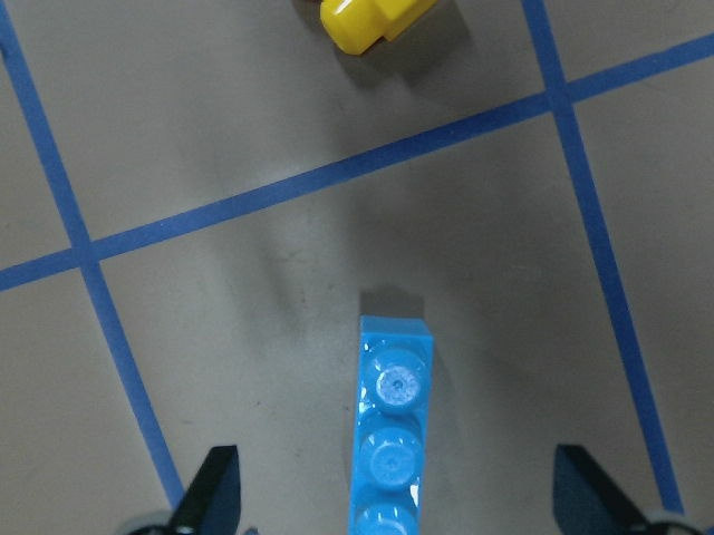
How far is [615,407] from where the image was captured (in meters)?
0.25

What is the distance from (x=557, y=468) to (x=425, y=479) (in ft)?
0.41

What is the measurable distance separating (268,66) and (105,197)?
98 mm

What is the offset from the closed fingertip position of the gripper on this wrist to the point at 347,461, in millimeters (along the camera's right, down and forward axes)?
(-19, 38, 97)

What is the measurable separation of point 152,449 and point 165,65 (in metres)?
0.19

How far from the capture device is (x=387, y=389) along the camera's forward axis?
20.3 cm

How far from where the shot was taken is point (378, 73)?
0.24 meters

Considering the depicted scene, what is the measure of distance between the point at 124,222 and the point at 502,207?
0.18 meters

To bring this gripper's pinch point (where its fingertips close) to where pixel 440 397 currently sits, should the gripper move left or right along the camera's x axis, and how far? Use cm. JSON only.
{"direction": "right", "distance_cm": 2.7}

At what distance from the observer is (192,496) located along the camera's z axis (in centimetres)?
11.8

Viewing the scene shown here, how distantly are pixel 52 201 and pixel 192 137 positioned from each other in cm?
7.3

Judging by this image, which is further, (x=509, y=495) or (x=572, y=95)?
(x=509, y=495)

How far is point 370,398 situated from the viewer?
0.688 feet

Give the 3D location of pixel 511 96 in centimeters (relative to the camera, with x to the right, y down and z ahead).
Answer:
(7.0, -8.0, 23.8)

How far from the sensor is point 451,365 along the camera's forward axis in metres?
0.25

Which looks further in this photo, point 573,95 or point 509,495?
point 509,495

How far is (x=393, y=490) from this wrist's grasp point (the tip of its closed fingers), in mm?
61

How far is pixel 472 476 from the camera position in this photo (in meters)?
0.26

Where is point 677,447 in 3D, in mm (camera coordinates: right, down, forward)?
(157, 88, 255)

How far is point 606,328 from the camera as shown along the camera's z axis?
0.25 metres

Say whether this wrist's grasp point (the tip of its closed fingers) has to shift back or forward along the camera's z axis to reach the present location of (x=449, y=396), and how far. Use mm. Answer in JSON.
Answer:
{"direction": "forward", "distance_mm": 93}

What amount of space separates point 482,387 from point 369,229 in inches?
3.73

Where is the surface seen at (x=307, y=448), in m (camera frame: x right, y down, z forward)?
(-0.026, 0.089, 0.257)

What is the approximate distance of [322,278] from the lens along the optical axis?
0.811ft
